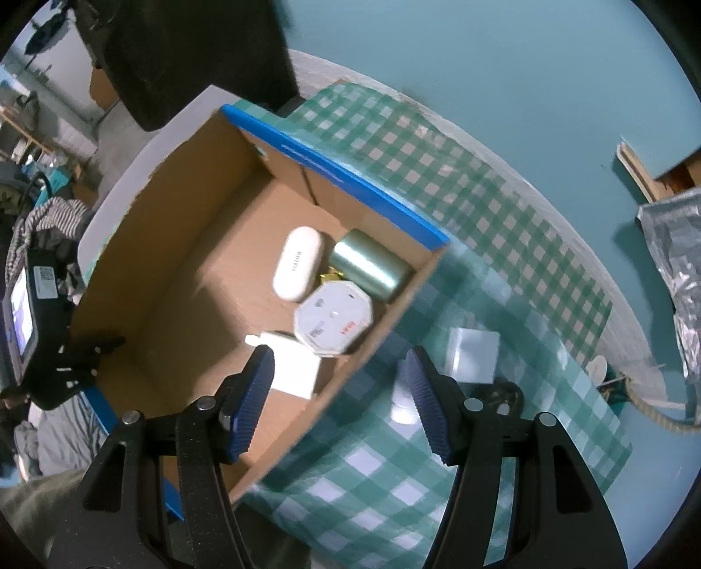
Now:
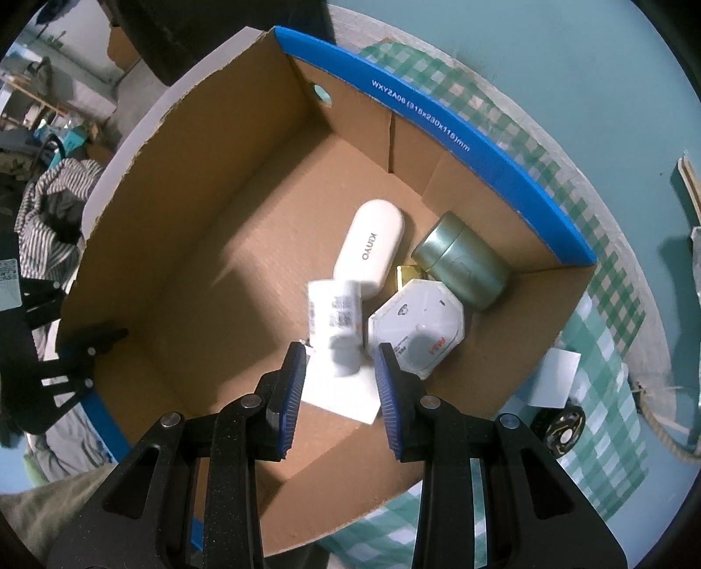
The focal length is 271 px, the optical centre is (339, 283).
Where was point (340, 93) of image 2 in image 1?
[269, 151]
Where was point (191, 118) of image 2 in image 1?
[170, 176]
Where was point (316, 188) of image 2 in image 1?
[262, 222]
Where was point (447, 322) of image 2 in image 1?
[355, 310]
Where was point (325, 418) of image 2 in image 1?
[278, 402]
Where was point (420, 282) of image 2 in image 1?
[333, 283]
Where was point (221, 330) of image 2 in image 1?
[196, 335]
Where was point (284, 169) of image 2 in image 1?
[239, 209]
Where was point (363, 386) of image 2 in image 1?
[299, 366]
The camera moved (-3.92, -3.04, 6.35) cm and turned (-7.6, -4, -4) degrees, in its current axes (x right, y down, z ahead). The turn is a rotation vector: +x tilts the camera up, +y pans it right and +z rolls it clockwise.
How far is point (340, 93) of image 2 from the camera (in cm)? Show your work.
In image 1: (269, 151)
Lens distortion: too large to triangulate
Depth by eye ≈ 14.1 cm
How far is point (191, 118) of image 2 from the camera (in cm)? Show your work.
In image 1: (170, 176)
Lens distortion: too large to triangulate
Depth by eye ≈ 12.5 cm
